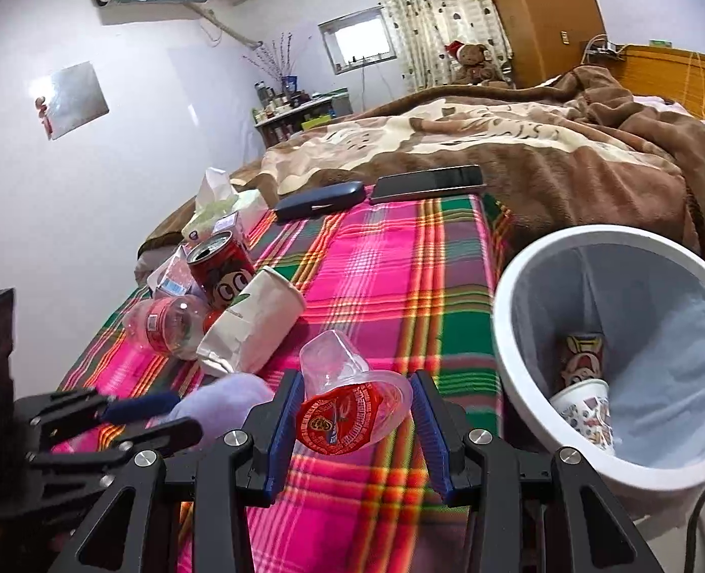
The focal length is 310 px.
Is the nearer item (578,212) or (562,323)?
(562,323)

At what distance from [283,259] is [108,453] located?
0.941 ft

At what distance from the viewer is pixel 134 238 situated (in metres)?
1.276

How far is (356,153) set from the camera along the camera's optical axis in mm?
867

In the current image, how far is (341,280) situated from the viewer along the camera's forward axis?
0.283m

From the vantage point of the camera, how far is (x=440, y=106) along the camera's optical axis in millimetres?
1218

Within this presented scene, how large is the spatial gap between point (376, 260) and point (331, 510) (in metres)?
0.216

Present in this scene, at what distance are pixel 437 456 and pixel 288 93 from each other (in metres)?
2.871

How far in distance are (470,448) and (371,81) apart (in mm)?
2764

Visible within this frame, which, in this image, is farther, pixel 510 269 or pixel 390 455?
pixel 510 269

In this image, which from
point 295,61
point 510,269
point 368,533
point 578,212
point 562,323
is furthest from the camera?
point 295,61

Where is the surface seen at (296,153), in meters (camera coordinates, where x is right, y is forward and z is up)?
(-0.207, 1.081, 0.496)

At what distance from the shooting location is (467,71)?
187.1 cm

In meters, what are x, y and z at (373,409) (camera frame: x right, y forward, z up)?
(0.007, 0.099, -0.041)

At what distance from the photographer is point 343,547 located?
4.19 inches

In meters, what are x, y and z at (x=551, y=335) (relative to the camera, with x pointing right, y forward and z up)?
(0.194, 0.257, -0.045)

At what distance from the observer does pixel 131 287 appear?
4.101ft

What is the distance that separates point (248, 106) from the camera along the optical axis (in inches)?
83.73

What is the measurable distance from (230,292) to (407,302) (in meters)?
0.140

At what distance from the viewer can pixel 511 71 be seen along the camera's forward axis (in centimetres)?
175.9

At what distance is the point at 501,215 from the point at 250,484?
1.451 feet

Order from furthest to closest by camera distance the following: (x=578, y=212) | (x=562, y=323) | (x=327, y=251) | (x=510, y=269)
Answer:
(x=578, y=212) → (x=327, y=251) → (x=562, y=323) → (x=510, y=269)

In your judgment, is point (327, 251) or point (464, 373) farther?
point (327, 251)
